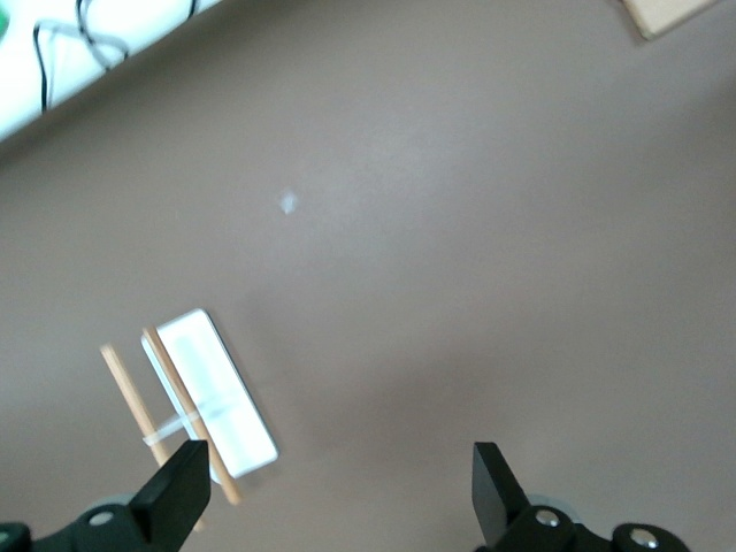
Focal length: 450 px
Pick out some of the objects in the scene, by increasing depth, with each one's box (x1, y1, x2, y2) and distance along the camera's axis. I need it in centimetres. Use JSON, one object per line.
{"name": "wooden stick", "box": [144, 328, 241, 505], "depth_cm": 54.7}
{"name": "white rectangular phone", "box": [141, 309, 278, 478], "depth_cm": 63.7}

